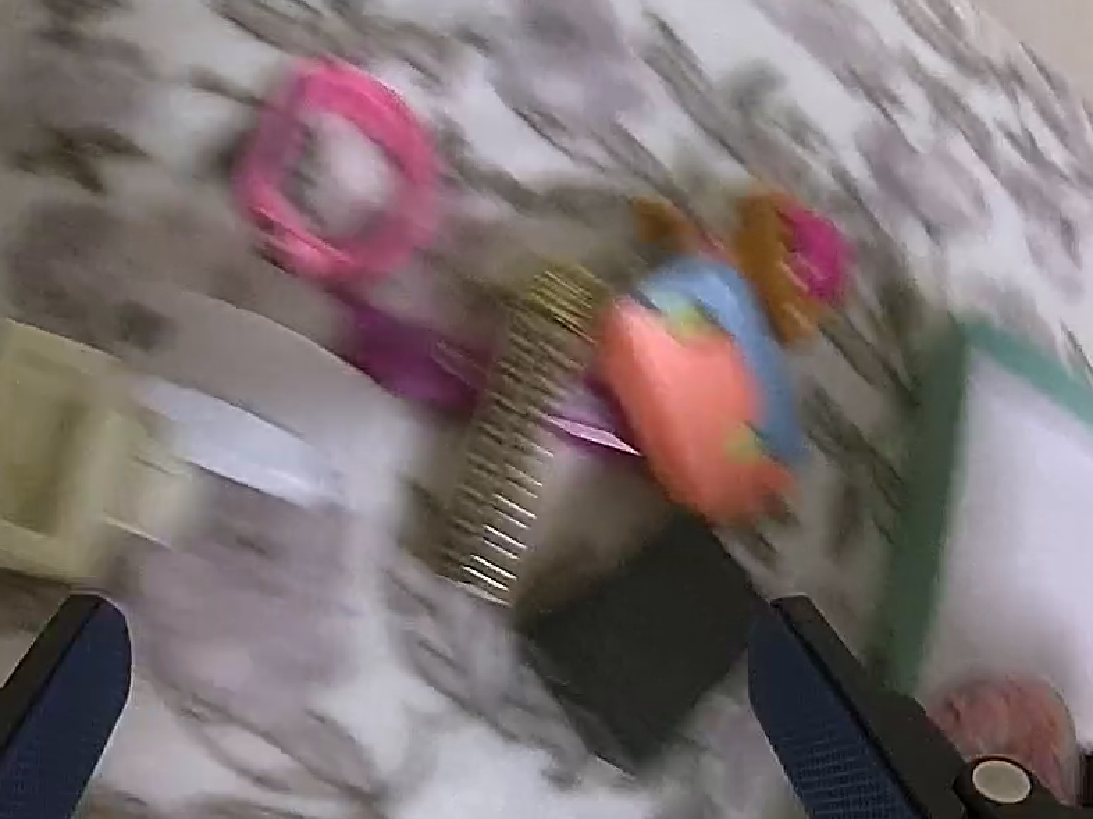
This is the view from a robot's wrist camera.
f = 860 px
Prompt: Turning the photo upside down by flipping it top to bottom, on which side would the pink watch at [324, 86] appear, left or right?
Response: Left.

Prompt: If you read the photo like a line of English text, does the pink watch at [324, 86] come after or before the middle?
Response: Before.

